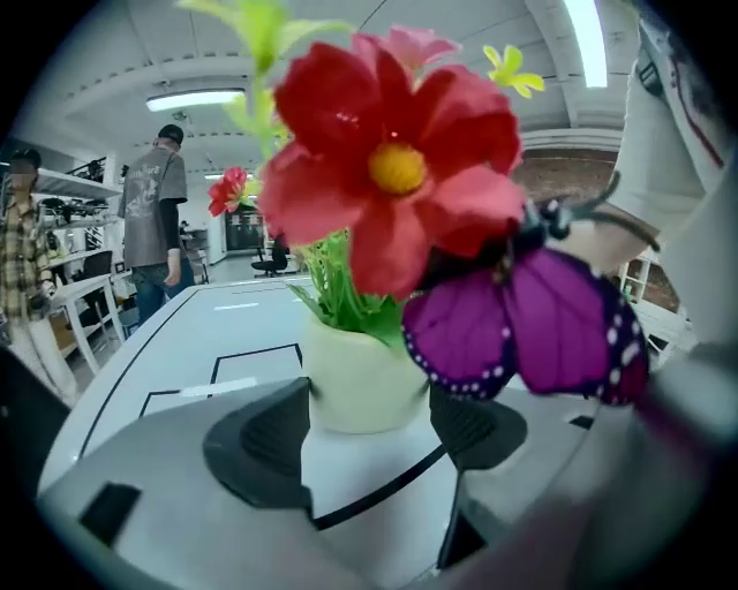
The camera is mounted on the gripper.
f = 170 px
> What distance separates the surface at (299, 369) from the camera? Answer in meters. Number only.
0.174
